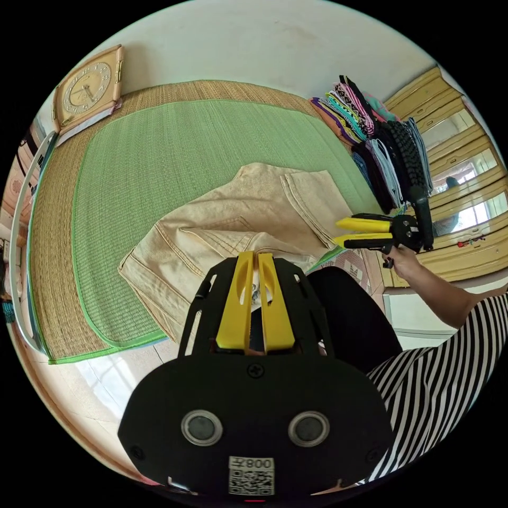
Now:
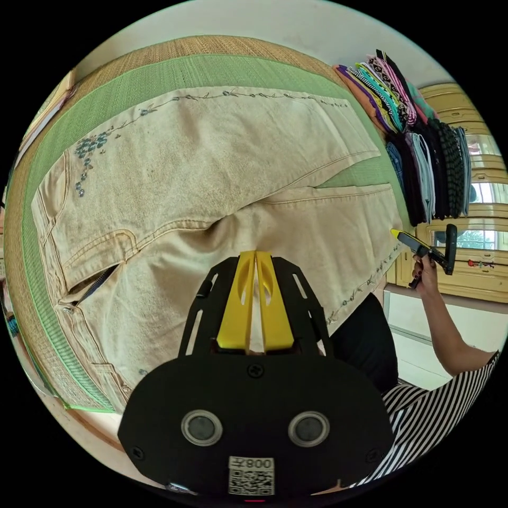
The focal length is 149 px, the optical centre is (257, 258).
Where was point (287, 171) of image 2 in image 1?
[269, 167]
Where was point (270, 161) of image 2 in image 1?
[260, 163]
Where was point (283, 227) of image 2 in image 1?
[268, 190]
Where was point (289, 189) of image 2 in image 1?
[270, 175]
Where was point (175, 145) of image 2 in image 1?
[211, 153]
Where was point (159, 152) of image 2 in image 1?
[203, 154]
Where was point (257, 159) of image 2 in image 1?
[253, 161]
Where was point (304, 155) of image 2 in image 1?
[279, 161]
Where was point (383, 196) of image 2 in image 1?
[346, 186]
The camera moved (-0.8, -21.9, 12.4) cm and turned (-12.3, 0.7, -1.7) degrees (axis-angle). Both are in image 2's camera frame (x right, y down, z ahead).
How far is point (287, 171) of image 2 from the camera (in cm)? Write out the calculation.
Match in image 1: (269, 167)
Lens distortion: too large to triangulate
Estimated depth: about 22.2 cm
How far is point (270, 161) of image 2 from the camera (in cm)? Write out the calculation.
Match in image 1: (260, 163)
Lens distortion: too large to triangulate
Estimated depth: about 21.3 cm
